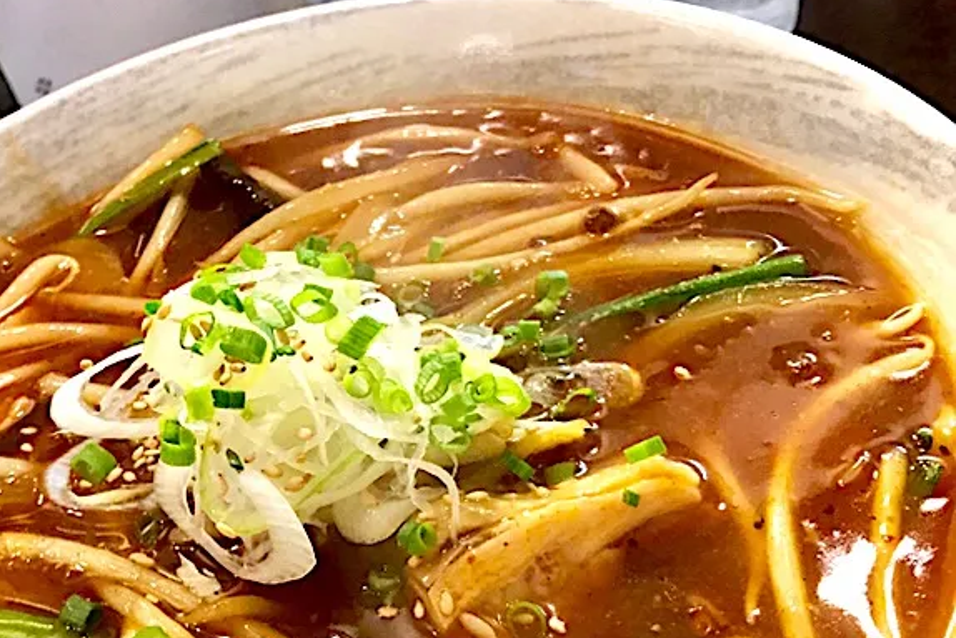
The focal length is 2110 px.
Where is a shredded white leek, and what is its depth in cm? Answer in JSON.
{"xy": [297, 407], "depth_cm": 33.4}
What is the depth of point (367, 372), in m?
0.34
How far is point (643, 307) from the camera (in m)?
0.37
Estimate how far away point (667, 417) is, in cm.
35.5
